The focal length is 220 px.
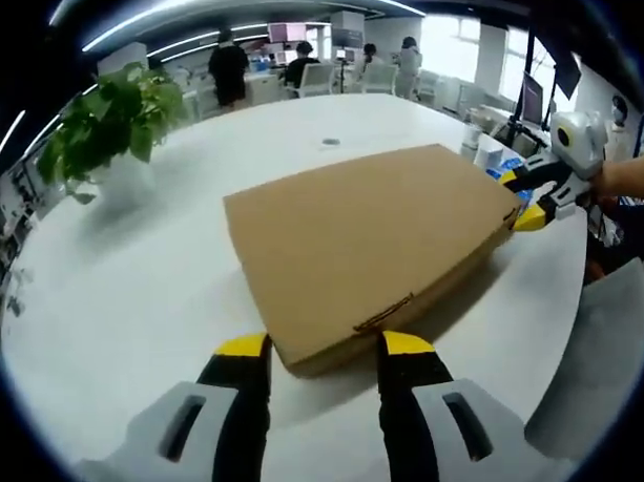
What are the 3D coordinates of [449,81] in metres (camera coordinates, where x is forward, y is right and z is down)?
(3.162, 2.647, -3.323)

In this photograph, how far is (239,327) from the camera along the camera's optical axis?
0.194m

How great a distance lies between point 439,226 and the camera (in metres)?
0.150

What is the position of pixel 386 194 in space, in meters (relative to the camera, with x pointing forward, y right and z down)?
(0.174, 0.052, -0.038)

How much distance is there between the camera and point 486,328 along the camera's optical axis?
178 millimetres

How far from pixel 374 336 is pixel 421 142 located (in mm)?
547

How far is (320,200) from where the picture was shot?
0.557 ft

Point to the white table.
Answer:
(118, 270)

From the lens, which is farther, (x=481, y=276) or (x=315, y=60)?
(x=315, y=60)

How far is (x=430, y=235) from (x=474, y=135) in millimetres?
302

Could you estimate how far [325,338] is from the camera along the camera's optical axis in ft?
0.326

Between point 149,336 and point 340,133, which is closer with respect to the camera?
point 149,336

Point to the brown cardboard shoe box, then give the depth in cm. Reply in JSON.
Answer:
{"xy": [370, 238], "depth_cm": 14.2}

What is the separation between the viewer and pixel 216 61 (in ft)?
5.228

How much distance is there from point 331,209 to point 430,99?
502.5 centimetres

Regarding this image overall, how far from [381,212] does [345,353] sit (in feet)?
0.330

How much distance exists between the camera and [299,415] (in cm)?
14.0

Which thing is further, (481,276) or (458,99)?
(458,99)

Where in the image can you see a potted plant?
(107, 123)

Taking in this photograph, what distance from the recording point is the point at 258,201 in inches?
6.74
